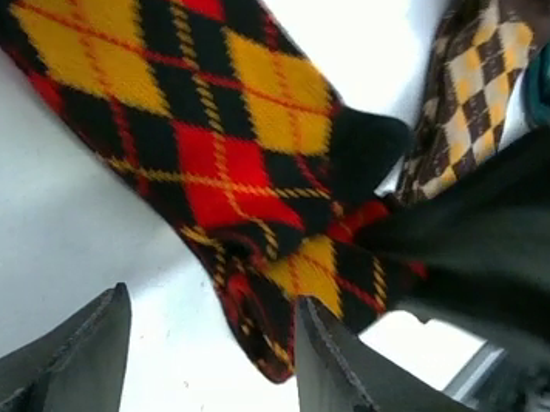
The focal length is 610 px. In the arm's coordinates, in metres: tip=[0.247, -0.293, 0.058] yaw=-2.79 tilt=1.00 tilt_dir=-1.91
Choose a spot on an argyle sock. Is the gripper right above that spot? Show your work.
Argyle sock: at (496, 20)
Spot straight below the gripper: (110, 273)
Offset right in the image ≈ 0.210 m
Offset up in the image ≈ 0.097 m
Image right, in the arm's axes = (cos(yaw), sin(yaw)) = (cos(-2.79), sin(-2.79)) = (-0.939, -0.344)
Image up, in the arm's axes = (-sin(yaw), cos(yaw)) = (0.344, -0.939)
Move = offset right · image right + offset up · image up = 0.210 · (-0.939, -0.344) + 0.097 · (0.344, -0.939) = (-0.164, -0.163) m
Goal = tip + move = (0.247, -0.293) + (-0.164, -0.163) = (0.083, -0.456) m
Length of the move = √((-0.164)² + (-0.163)²) = 0.231 m
Lined up (within 0.02 m)? 0.231 ≥ 0.02, so no
